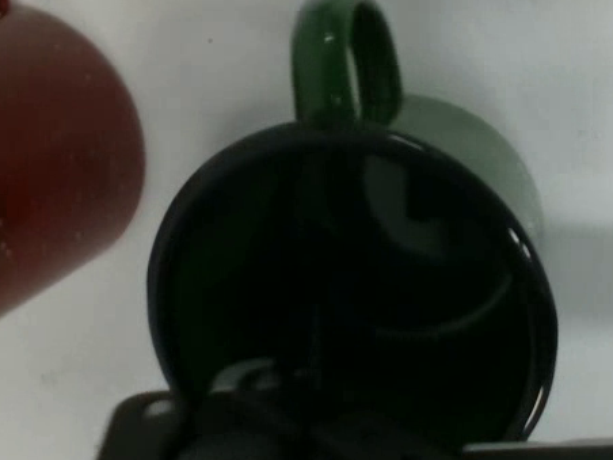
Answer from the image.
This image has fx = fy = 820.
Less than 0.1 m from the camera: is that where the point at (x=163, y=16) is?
No
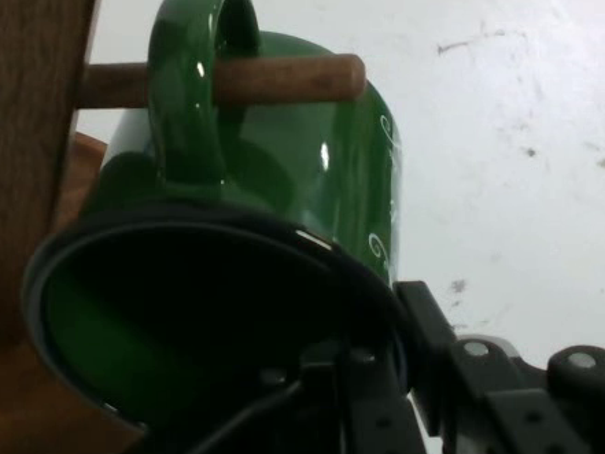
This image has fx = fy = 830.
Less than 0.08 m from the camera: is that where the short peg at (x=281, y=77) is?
No
